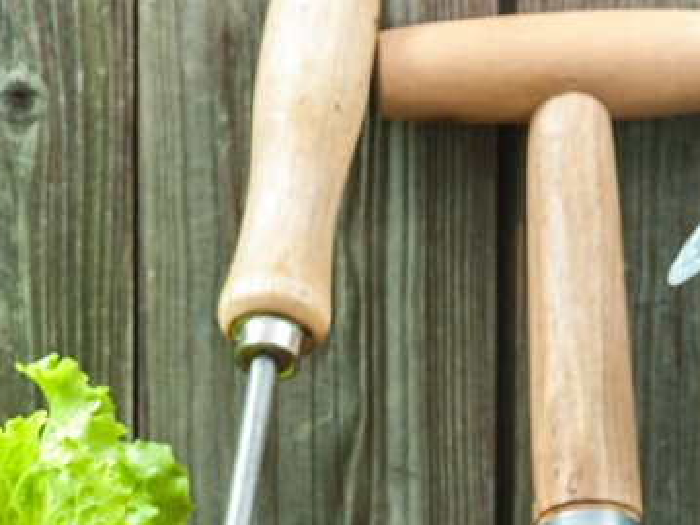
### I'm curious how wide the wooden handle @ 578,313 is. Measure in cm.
2.9 cm

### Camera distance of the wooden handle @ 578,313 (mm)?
891 mm

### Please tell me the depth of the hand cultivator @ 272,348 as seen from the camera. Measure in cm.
87.9 cm

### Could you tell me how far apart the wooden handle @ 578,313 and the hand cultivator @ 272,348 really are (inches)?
3.8 in

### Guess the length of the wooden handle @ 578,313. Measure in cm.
12.6 cm

